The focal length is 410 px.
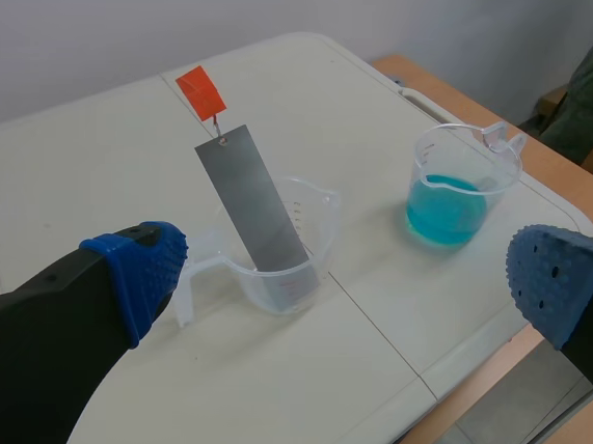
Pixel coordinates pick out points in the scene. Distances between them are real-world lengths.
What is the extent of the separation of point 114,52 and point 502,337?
69.5cm

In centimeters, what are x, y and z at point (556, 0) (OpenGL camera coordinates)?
(82.8, 70.8, -127.6)

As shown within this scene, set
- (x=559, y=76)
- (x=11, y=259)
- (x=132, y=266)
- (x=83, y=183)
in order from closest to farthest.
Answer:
1. (x=132, y=266)
2. (x=11, y=259)
3. (x=83, y=183)
4. (x=559, y=76)

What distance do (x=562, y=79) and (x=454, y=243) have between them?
1.738m

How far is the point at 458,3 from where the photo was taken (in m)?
1.046

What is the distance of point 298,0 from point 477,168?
1.913 feet

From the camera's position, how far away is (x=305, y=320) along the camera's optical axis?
0.351 metres

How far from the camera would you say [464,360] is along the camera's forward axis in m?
0.324

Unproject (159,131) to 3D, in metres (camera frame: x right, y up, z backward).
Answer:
(-0.171, 0.114, -0.517)

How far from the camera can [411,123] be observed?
52.6 centimetres

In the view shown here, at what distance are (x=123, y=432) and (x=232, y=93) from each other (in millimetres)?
431

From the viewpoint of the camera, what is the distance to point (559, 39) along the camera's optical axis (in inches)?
57.15

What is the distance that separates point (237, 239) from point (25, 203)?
26.1cm

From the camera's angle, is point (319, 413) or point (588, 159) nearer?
point (319, 413)

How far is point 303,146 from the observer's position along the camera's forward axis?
49.8 centimetres

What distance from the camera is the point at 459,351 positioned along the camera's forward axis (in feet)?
1.079

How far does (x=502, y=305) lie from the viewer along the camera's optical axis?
0.354m

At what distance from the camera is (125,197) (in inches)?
17.57

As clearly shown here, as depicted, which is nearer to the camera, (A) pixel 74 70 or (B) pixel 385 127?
(B) pixel 385 127

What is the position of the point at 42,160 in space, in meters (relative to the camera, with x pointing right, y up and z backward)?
(-0.297, 0.072, -0.483)

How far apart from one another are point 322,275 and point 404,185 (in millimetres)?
163

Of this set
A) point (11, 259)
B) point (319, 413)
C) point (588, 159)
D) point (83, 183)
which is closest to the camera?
point (319, 413)

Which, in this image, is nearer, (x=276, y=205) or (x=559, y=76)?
(x=276, y=205)
